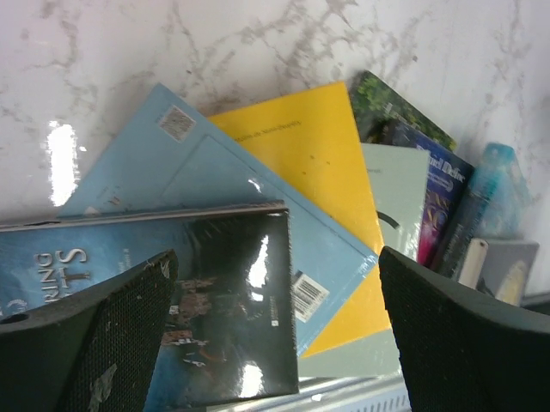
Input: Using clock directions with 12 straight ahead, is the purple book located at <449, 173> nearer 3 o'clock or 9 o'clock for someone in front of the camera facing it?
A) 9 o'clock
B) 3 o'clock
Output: A
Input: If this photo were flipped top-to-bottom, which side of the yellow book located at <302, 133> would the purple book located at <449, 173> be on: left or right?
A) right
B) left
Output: A
